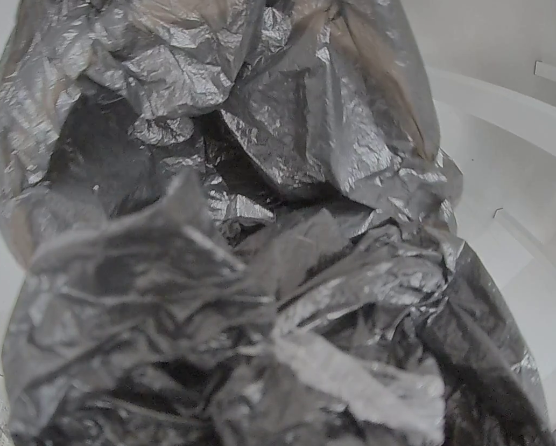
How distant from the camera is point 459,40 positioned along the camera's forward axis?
0.33 m

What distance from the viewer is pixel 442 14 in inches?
11.93

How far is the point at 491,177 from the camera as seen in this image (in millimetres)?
504

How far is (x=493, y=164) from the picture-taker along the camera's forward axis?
48.4 centimetres

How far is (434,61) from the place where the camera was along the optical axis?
0.34m

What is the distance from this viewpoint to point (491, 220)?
58.6 cm

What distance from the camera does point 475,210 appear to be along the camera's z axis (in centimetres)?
54.9

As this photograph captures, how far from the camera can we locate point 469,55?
0.34 meters
